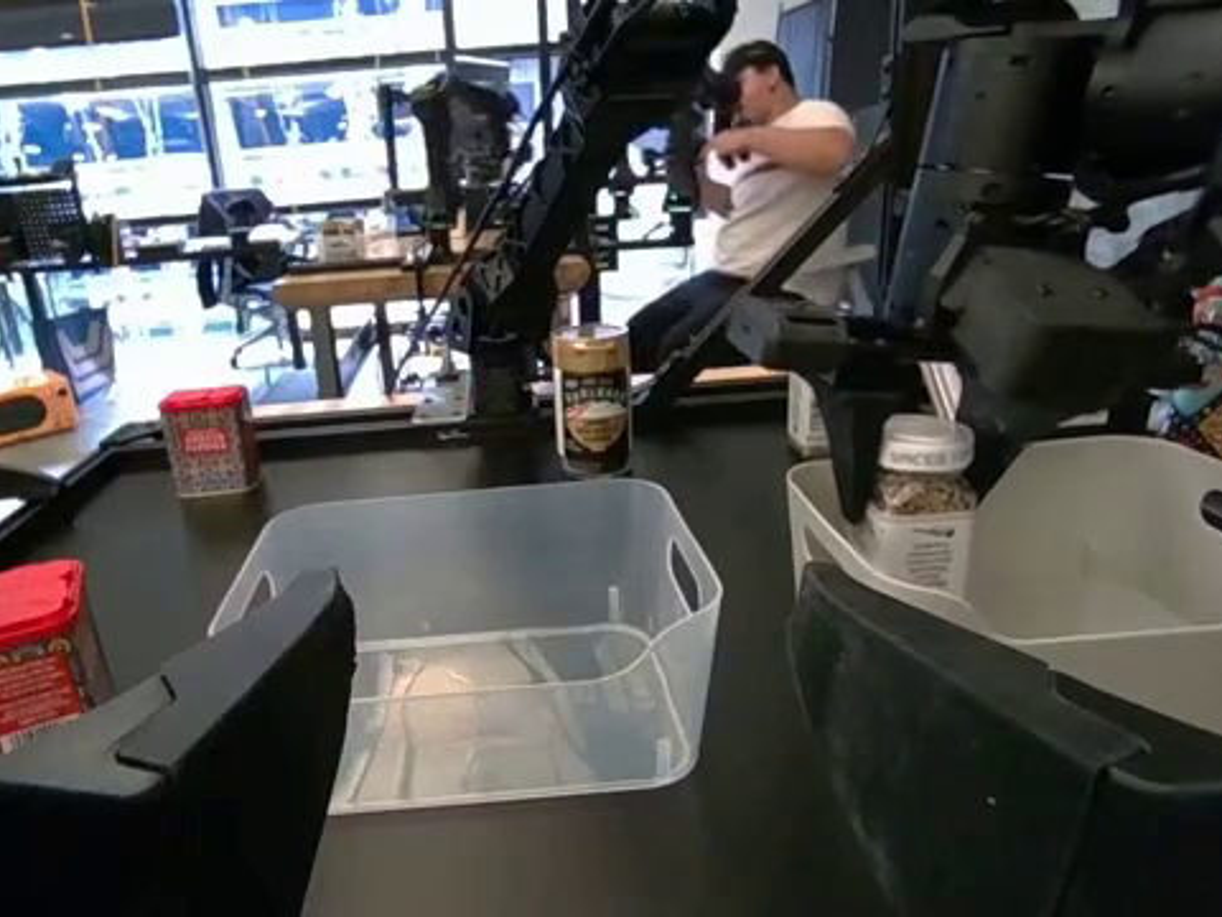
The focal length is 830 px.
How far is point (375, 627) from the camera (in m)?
0.44
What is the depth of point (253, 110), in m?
3.37
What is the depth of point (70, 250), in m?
2.78
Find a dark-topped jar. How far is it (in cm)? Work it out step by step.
Location: (596, 396)
Endpoints: (556, 398), (630, 398)
Apparent span = 630 − 556 = 74 px
Actual span ≈ 5.9 cm
Depth = focal length × actual span ÷ apparent span = 830 × 5.9 ÷ 74 = 66.2 cm
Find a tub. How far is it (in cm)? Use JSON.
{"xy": [1149, 574], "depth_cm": 43.5}
